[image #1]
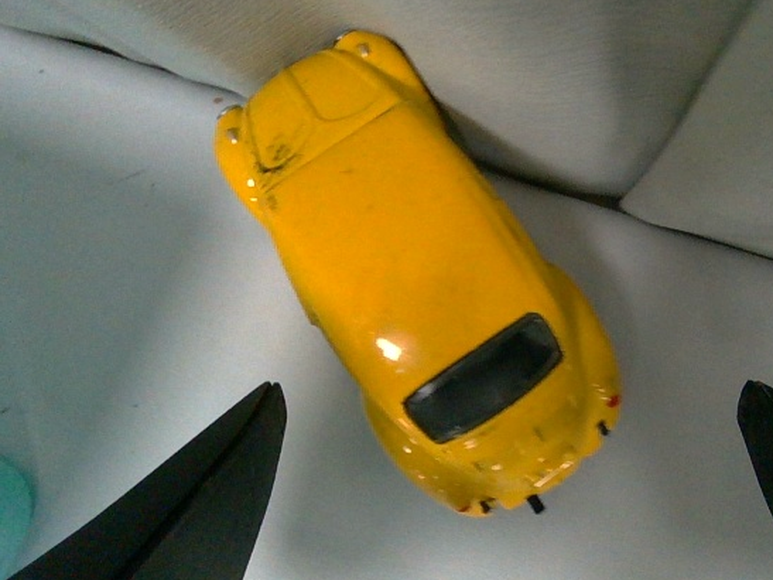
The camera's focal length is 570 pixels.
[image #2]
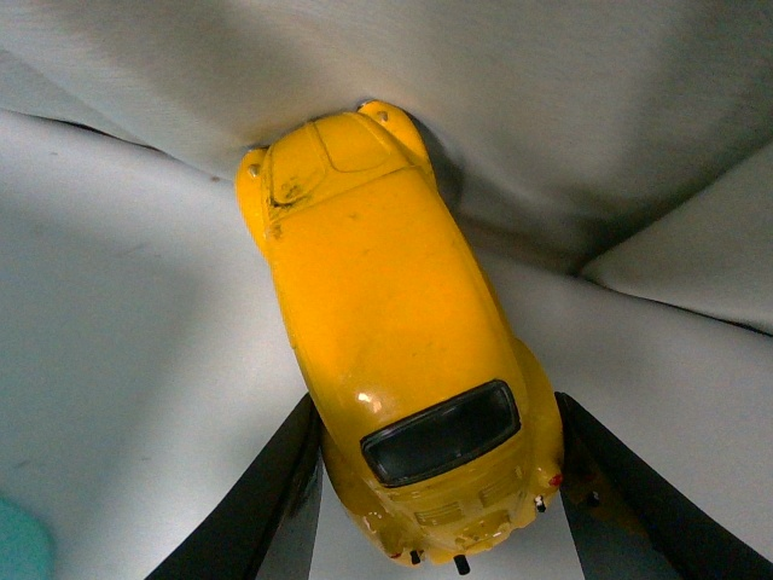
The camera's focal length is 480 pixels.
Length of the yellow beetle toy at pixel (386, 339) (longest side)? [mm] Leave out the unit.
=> 83
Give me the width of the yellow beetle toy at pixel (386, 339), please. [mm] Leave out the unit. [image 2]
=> 33
